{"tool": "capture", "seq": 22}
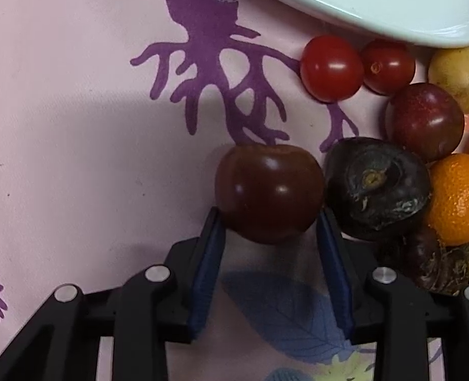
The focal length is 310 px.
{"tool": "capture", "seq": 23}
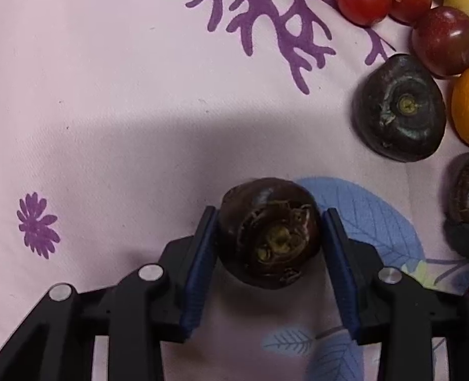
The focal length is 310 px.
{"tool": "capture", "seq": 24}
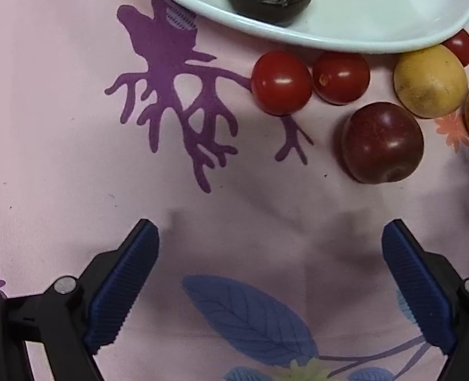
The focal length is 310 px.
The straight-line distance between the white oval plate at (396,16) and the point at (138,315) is 22.4 centimetres.
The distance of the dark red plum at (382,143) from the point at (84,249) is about 15.1 centimetres.
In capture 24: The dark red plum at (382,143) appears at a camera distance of 12.2 centimetres.
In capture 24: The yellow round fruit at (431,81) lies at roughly 13.0 centimetres from the camera.
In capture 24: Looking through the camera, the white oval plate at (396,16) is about 15.1 centimetres away.
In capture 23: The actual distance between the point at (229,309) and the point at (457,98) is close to 14.5 centimetres.
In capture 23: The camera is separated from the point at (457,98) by 12.0 centimetres.
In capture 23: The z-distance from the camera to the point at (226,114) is 13.4 centimetres.
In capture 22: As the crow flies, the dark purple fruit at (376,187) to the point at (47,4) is 18.6 centimetres.
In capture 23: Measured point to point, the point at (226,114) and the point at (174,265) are 7.1 centimetres apart.
